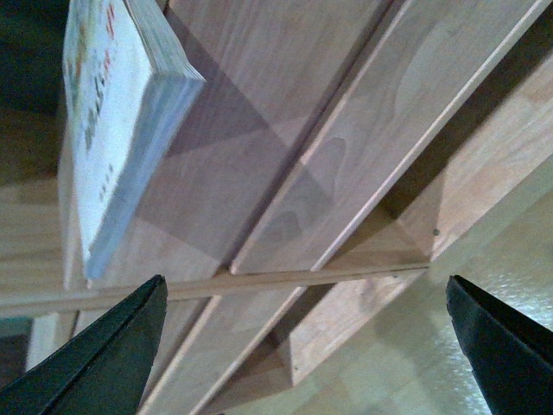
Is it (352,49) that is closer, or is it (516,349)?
(516,349)

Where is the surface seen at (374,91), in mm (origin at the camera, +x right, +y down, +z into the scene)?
(88, -108, 307)

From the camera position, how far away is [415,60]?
0.311 meters

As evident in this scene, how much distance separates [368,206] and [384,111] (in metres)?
0.156

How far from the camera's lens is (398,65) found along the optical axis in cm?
30.2

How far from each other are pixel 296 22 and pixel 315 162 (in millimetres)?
137

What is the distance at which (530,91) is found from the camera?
1.809 ft

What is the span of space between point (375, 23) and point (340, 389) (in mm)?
813

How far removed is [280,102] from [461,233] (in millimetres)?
538

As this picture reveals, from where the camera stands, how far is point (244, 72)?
0.745ft

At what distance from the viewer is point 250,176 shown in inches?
11.84

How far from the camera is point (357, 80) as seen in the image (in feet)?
0.945

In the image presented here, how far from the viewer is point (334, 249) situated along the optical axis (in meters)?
0.505

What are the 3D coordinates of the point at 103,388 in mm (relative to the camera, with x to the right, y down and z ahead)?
(-35, 36, 70)

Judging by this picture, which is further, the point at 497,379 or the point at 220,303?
the point at 220,303

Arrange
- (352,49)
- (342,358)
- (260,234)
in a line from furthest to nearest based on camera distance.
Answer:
(342,358)
(260,234)
(352,49)

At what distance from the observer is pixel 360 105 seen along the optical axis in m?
0.310

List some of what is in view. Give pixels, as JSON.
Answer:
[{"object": "paperback", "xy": [111, 130]}]
